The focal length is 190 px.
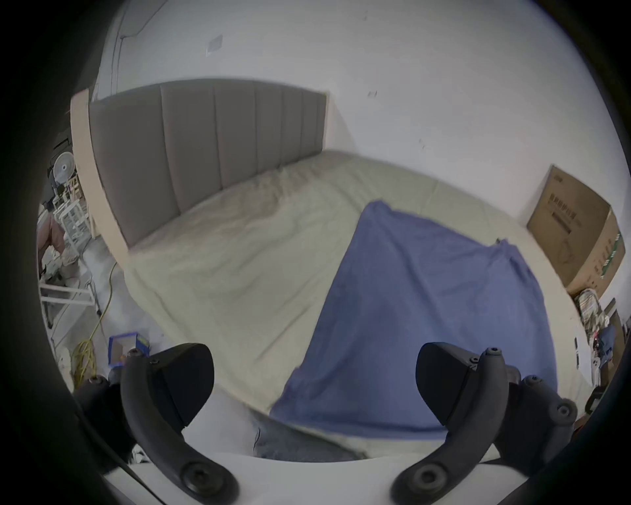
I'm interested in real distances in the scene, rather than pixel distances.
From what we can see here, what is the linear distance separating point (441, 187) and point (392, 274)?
794 mm

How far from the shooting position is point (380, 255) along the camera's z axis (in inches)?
13.82

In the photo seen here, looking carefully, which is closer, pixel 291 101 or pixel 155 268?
pixel 155 268

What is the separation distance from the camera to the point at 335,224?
420mm

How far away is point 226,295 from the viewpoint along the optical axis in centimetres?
25.8

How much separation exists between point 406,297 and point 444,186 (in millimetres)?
886

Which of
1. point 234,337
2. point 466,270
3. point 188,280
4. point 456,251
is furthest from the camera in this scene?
point 456,251

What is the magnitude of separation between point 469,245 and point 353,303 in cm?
41.5

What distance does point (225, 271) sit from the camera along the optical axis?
292mm

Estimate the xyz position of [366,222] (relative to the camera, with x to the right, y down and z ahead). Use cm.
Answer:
(12.1, -7.3, 43.2)

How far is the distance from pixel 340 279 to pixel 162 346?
29.7 centimetres

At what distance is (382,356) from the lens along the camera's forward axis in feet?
0.684

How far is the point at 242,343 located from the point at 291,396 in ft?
0.294

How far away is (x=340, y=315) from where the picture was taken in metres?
0.252

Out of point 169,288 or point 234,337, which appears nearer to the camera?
point 234,337

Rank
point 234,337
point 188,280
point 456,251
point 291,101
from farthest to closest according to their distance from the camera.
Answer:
point 291,101, point 456,251, point 188,280, point 234,337

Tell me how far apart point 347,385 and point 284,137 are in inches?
32.82

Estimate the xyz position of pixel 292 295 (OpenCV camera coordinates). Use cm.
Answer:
(-3.5, 6.3, 27.2)

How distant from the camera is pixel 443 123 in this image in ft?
2.331

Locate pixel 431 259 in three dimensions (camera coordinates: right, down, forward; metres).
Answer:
(0.251, 0.013, 0.357)

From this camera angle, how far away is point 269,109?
20.84 inches

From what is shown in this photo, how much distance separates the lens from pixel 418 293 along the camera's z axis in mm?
288

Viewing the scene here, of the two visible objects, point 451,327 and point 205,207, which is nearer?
point 451,327
